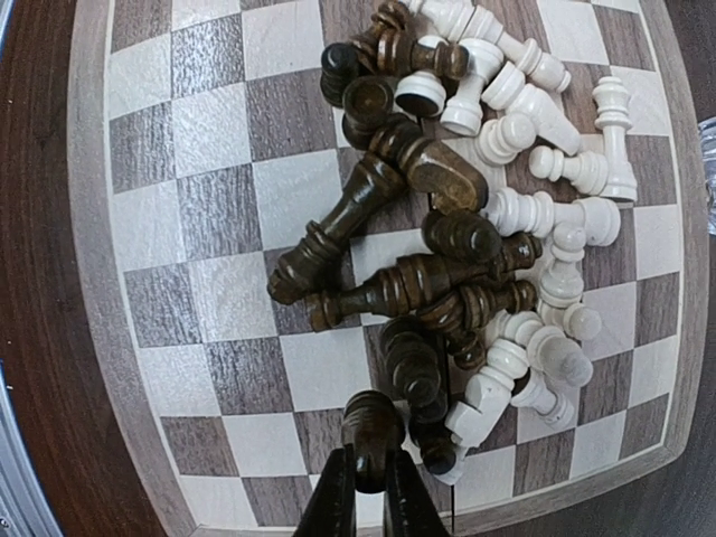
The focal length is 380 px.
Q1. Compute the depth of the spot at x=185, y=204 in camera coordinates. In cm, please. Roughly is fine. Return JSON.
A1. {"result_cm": 12}

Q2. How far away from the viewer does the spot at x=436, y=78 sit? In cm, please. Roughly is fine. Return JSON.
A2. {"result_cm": 11}

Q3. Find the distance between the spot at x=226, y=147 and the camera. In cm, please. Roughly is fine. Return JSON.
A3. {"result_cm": 12}

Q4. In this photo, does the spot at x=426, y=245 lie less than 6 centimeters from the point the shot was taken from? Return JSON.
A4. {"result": false}

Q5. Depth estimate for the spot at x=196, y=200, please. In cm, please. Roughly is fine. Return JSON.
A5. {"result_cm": 12}

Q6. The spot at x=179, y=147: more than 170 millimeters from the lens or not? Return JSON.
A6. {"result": false}

